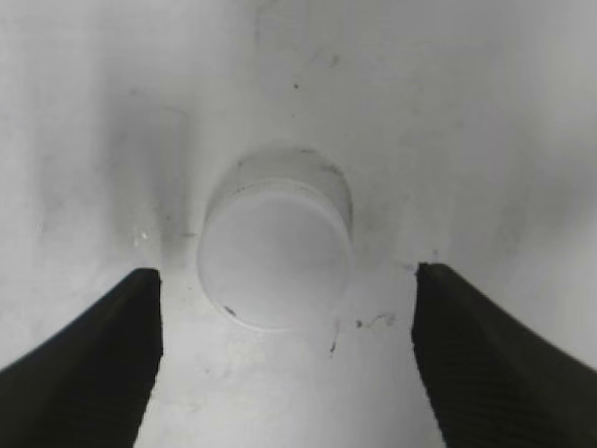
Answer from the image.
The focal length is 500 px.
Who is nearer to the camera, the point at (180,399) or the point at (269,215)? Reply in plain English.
Comparing the point at (180,399) with the point at (269,215), the nearer to the camera is the point at (269,215).

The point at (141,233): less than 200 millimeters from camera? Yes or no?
Yes

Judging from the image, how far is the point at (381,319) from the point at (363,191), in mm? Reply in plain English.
A straight line from the point at (381,319) to the point at (363,191) would be 38 millimeters long.

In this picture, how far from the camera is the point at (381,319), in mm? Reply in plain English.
Relative to the camera, the point at (381,319) sits at a depth of 141 millimeters.

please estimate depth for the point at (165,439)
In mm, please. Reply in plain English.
The z-distance from the camera to the point at (165,439) is 156 millimeters.

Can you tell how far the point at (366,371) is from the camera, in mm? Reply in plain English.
The image puts the point at (366,371) at a depth of 148 millimeters.

